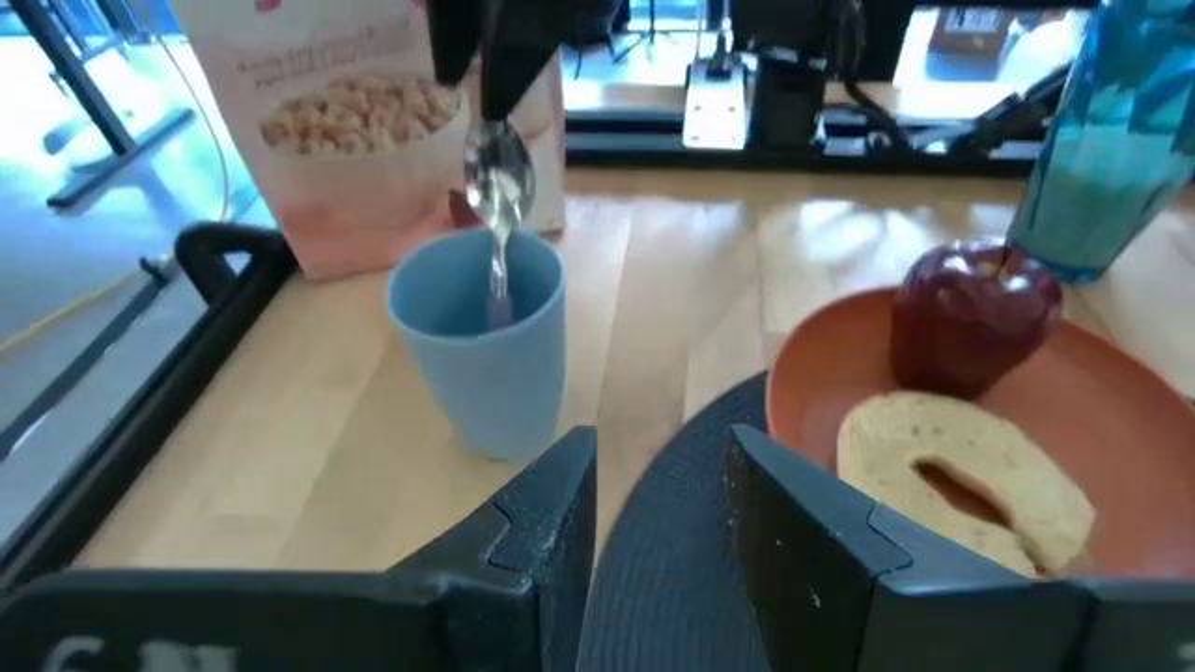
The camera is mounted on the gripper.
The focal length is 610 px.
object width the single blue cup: 6.8 cm
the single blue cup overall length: 10.9 cm
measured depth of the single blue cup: 24.9 cm
